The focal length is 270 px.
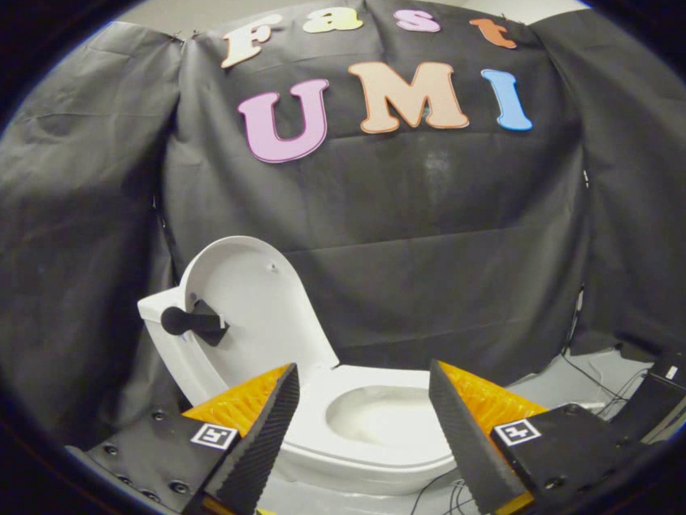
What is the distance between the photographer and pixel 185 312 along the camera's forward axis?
31.4 centimetres

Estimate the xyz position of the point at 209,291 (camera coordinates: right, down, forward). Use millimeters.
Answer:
(-229, 64, 411)

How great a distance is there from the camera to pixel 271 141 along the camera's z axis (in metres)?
0.72

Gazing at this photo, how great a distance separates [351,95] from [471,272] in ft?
2.36

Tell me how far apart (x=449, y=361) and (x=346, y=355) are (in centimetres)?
36.3

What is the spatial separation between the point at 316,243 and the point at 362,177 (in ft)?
0.83

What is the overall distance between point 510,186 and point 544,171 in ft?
0.62

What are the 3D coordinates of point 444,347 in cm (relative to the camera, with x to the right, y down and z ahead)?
(33.7, 35.0, 80.5)

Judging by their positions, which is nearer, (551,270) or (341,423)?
(341,423)

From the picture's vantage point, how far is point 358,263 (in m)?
0.78

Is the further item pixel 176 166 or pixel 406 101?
pixel 176 166

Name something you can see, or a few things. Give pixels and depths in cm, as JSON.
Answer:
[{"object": "black cloth wall", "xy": [444, 238], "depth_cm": 75.0}, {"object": "white toilet bowl", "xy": [375, 417], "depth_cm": 47.2}]

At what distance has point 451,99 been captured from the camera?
62.5 centimetres

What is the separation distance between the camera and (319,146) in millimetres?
705

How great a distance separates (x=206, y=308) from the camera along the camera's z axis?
364mm

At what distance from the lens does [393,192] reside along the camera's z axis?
728 millimetres

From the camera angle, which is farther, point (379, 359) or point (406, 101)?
point (379, 359)

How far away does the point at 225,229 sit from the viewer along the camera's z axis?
2.564 feet
